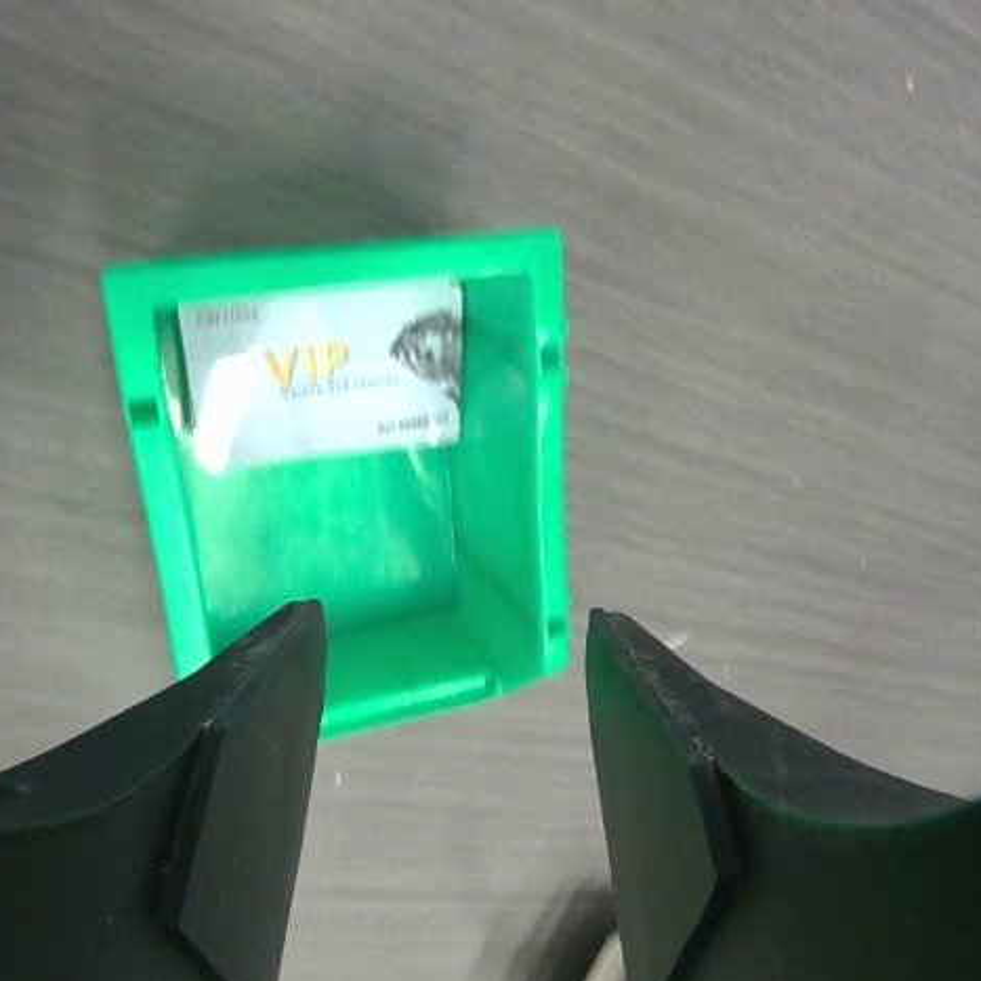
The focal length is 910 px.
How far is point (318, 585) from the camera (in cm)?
34.5
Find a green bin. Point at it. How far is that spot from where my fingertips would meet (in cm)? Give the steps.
Where the fingertips would meet: pixel (448, 619), depth ≈ 14.9 cm
Green bin: pixel (145, 484), depth ≈ 23.3 cm
Forward = object depth − fingertip depth = 23.3 − 14.9 = 8.4 cm
Right of the fingertips ≈ -8.0 cm
Down from the fingertips ≈ -2.4 cm
Straight-line distance = √(forward² + right² + down²) = √(8.4² + (-8.0)² + (-2.4)²) = 11.8 cm
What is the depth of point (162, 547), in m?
0.240
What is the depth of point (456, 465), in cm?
34.0
